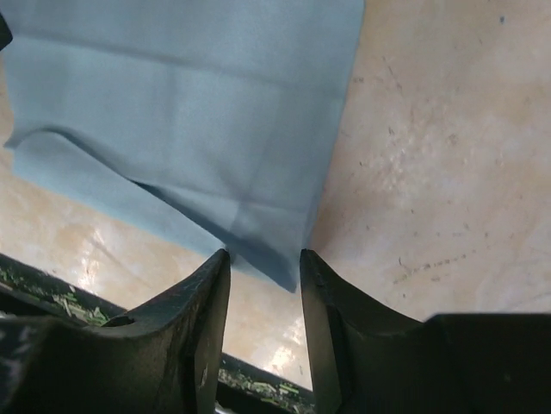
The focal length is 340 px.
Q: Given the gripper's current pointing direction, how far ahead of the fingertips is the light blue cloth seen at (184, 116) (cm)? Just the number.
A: 3.5
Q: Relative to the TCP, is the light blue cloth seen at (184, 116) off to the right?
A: Nope.
